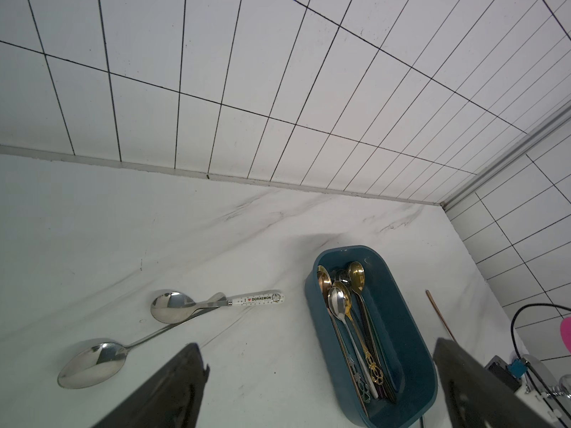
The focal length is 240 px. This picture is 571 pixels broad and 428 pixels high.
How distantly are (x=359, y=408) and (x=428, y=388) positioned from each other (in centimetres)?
13.4

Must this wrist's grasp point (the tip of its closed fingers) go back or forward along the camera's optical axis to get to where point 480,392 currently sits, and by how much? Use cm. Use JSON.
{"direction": "back", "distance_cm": 3.8}

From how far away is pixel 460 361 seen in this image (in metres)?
0.07

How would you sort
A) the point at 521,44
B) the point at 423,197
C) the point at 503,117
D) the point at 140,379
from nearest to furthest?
the point at 140,379 < the point at 521,44 < the point at 503,117 < the point at 423,197

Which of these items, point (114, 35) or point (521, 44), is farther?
point (521, 44)

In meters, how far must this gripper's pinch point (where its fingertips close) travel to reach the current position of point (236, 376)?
0.27

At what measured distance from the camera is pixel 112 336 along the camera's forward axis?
0.30 meters

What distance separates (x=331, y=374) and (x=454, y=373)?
0.33 m

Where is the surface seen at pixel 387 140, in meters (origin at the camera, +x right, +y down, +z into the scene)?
(0.231, -0.154, 0.516)

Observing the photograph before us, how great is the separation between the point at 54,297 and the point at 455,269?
0.81 metres

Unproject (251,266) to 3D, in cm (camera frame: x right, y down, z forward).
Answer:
(-5.3, 8.1, 40.6)

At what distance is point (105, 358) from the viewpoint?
0.28 m

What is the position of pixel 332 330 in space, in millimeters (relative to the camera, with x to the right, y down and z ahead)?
(68, 152, 330)

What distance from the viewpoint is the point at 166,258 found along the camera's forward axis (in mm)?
366

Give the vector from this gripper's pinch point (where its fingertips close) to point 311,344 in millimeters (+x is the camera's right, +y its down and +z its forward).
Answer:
(30, 140, 277)

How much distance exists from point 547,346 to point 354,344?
602mm

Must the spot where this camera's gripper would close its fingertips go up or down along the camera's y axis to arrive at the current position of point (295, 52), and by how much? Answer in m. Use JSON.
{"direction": "up", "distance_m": 0.267}

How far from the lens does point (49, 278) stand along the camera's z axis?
30.9 cm

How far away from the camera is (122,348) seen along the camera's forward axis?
28.6 centimetres

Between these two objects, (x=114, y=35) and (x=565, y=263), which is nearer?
(x=114, y=35)

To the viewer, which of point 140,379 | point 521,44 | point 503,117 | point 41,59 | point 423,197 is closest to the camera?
point 140,379

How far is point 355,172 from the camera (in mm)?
575

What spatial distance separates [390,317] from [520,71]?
52.8 centimetres

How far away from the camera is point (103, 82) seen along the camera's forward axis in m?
0.34

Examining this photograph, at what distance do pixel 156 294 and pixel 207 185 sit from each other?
196 mm

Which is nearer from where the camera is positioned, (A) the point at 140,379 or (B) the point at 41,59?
(A) the point at 140,379

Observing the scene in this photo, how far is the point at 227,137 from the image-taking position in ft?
1.43
